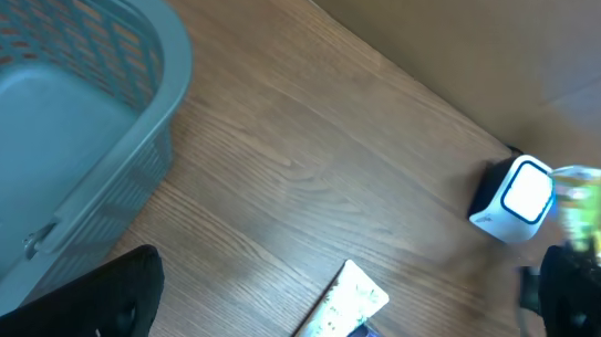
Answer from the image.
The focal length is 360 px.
The lateral correction needed for the green packet located at (580, 180) is to the right.
The left-right offset of the grey plastic basket located at (91, 44) with respect to the end effector is twenty-five centimetres left.
From where the picture was taken, the grey plastic basket located at (91, 44) is about thirty-four centimetres away.
For the fingertips to be even with the green packet located at (580, 180), the arm must advance twenty-seven centimetres.
